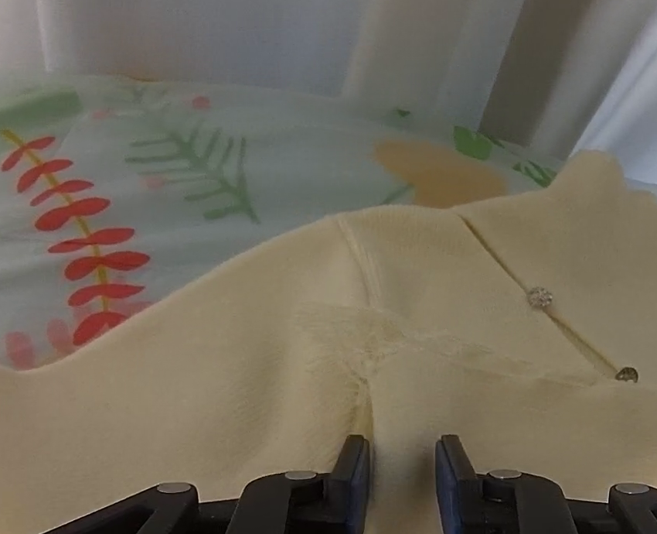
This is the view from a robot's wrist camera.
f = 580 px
So how far away from us is point (171, 88) in this picture, in m? 0.283 m
Estimate the distance between the camera and point (73, 251). Give it in m. 0.216 m
How distant is point (410, 157) from point (73, 251), in m? 0.158 m
Does point (410, 157) fall at a range of less than 0.7 m from the camera? Answer yes or no. yes
Camera-wise, point (48, 104) or point (562, 322), which is closer? point (562, 322)
From where the camera stands, is point (379, 91) or point (515, 195) closer? point (515, 195)
Measure point (171, 88) to point (562, 322), straight line. Give it in m. 0.219 m
